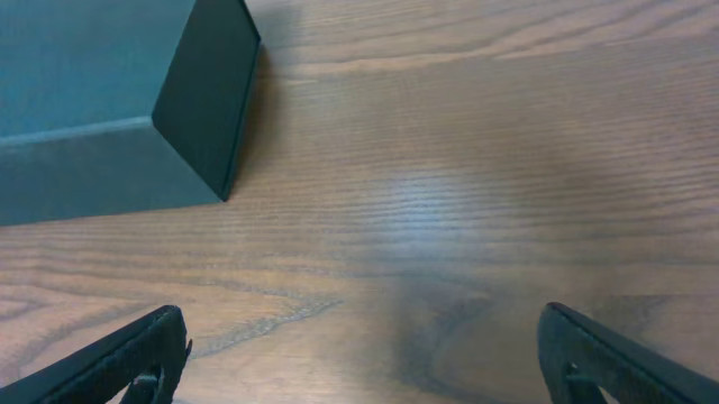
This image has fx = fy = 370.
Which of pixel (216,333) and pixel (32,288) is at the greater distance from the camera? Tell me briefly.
Seen from the camera, of pixel (216,333) and pixel (32,288) the further one is pixel (32,288).
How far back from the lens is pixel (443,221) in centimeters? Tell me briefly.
Relative to the camera, pixel (443,221) sits at a depth of 20.8 cm.
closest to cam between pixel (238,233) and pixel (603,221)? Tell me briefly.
Measured from the camera, the closer of pixel (238,233) and pixel (603,221) is pixel (603,221).
